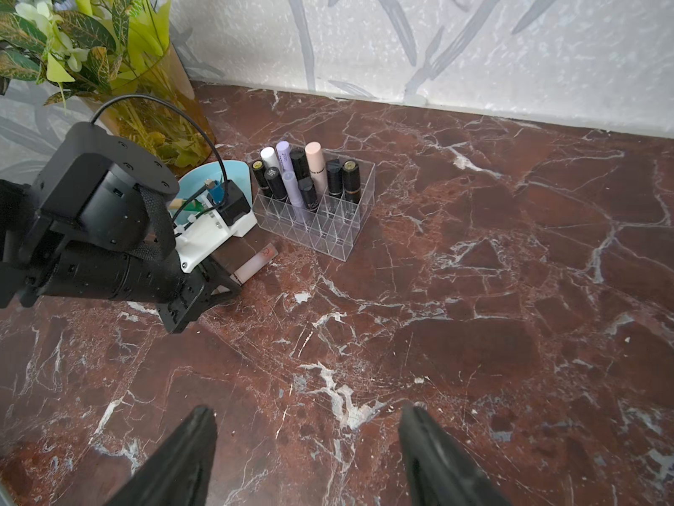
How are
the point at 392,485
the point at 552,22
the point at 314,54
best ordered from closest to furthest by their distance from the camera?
the point at 392,485
the point at 552,22
the point at 314,54

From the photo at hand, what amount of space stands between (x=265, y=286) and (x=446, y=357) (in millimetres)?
229

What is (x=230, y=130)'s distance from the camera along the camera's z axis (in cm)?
55.2

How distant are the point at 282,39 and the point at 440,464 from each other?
666mm

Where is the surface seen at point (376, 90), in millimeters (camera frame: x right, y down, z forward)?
(72, -291, 559)

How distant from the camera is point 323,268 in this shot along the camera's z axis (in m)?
0.378

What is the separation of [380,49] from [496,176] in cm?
28.2

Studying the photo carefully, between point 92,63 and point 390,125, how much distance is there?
0.440m

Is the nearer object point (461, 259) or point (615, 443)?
point (615, 443)

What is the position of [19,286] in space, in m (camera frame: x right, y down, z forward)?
(-0.212, 0.021, 0.167)

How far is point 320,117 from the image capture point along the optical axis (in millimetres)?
531

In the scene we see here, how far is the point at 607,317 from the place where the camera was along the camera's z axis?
12.49 inches

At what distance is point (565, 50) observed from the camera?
0.420 m

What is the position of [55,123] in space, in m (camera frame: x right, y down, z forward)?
(-0.574, -0.245, 0.517)

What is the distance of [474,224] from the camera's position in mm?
386

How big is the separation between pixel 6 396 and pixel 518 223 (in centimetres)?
70.8

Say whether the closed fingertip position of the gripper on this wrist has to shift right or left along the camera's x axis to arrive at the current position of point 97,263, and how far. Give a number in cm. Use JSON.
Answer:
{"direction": "left", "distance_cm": 18.0}

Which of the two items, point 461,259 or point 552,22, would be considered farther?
point 552,22

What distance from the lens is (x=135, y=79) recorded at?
14.56 inches

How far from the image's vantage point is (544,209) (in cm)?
38.5

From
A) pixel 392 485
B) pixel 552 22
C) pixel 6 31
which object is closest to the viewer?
pixel 392 485

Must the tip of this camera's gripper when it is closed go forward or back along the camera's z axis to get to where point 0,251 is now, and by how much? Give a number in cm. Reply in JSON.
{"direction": "forward", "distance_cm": 6.3}

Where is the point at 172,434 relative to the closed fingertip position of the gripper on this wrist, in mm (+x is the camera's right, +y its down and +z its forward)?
(-35, -4, -21)

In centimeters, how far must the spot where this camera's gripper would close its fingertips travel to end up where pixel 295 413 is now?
23.4

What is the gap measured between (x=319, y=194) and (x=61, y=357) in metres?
0.417

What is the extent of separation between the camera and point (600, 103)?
0.452 meters

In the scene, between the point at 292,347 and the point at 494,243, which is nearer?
the point at 292,347
